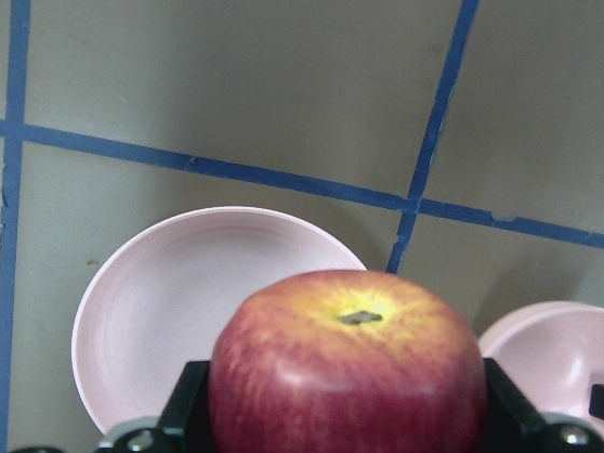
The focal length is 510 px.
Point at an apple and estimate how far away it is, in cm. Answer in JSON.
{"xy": [348, 382], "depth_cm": 11.3}
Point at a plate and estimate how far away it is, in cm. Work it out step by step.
Location: (157, 303)
Edges: (74, 376), (298, 218)
Size in the image = √((298 - 74)² + (376 - 218)²) = 274 px
True size ≈ 16.6 cm
Distance = focal length × true size / size in the image = 510 × 16.6 / 274 = 30.9 cm
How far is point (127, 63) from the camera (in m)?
0.28
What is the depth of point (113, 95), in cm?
28.6
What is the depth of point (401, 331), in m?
0.13
